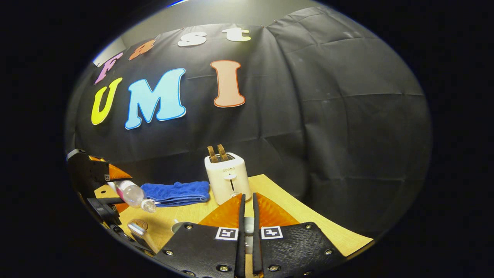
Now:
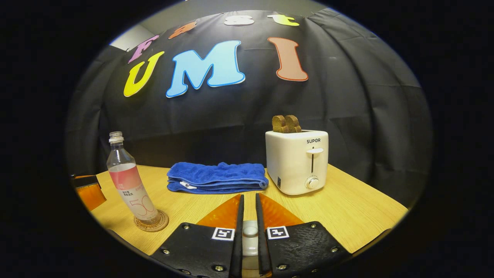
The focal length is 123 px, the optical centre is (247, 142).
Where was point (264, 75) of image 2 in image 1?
[204, 103]
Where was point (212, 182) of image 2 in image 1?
[170, 198]
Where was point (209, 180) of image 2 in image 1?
[167, 197]
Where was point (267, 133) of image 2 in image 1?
[205, 159]
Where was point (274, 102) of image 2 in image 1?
[213, 128]
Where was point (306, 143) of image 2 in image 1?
[223, 171]
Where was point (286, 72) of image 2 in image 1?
[223, 100]
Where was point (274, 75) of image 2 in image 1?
[212, 104]
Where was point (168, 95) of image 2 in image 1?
[127, 127]
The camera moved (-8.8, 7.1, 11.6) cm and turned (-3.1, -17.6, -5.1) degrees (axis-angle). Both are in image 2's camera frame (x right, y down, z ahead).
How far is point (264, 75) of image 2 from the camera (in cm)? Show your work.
In image 1: (204, 103)
Lens distortion: too large to triangulate
Depth ≈ 42.3 cm
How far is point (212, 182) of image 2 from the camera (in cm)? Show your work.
In image 1: (170, 198)
Lens distortion: too large to triangulate
Depth ≈ 30.4 cm
